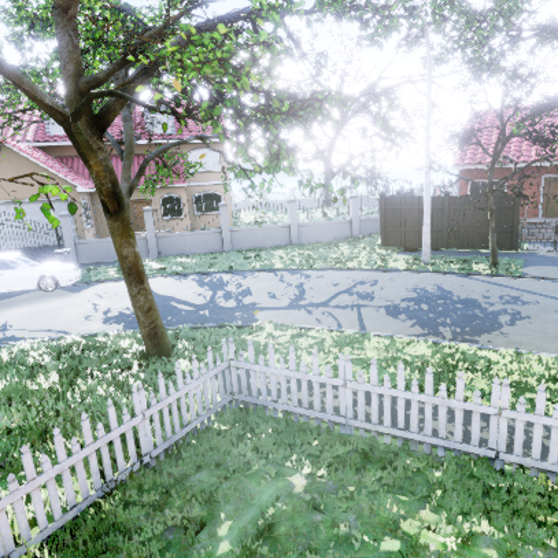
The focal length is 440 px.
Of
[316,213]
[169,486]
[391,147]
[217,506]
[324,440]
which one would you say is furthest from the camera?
[316,213]

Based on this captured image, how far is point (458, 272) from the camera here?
15.9 metres

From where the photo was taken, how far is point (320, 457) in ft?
18.7

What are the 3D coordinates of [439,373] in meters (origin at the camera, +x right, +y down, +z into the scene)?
(2.99, 1.76, 7.84)

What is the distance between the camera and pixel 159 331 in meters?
9.57

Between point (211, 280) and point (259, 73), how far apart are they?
7.69 metres

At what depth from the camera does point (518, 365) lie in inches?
315

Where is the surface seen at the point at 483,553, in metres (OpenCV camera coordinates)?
(1.94, 2.60, 3.93)

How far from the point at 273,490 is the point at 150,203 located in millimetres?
27506

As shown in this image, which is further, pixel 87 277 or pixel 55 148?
pixel 55 148

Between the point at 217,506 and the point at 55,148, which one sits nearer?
the point at 217,506

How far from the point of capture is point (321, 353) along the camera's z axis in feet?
30.2

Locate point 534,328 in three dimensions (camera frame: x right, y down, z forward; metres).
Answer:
(6.08, 1.18, 9.88)

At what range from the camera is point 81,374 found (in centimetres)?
885

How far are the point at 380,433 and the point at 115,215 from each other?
636 centimetres

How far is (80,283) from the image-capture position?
1839cm

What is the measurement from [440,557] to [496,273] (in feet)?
43.9

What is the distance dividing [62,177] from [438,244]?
20.0 meters

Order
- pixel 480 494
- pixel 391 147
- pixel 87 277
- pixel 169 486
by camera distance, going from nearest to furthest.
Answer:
pixel 480 494 → pixel 169 486 → pixel 391 147 → pixel 87 277

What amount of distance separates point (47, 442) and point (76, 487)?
1.42 meters

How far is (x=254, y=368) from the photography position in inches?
269

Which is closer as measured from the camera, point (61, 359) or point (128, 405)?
point (128, 405)

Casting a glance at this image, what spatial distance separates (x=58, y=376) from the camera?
361 inches
